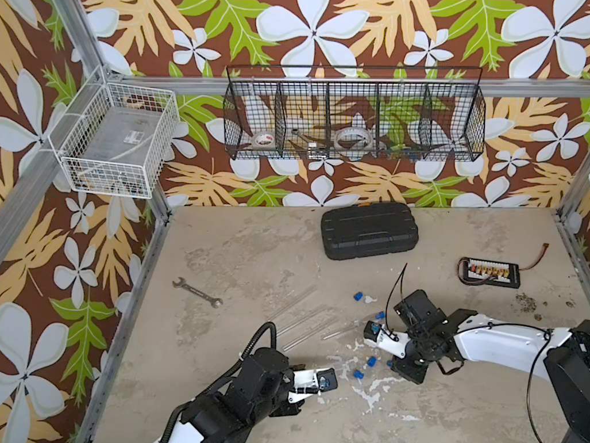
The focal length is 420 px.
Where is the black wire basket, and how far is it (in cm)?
(301, 113), 101.8 cm
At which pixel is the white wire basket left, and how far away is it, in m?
(115, 136), 0.870 m
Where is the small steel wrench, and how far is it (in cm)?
(181, 282), 107.6 cm
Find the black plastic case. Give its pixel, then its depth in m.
(362, 229), 1.102 m
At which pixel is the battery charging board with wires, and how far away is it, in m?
(472, 270), 1.079 m
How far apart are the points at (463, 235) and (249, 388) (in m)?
0.775
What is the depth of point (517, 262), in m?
1.100
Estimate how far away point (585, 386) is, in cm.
47.8
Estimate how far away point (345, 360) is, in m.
0.944
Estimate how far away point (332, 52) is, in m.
0.902
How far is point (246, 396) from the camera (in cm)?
61.4
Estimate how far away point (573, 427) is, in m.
0.510
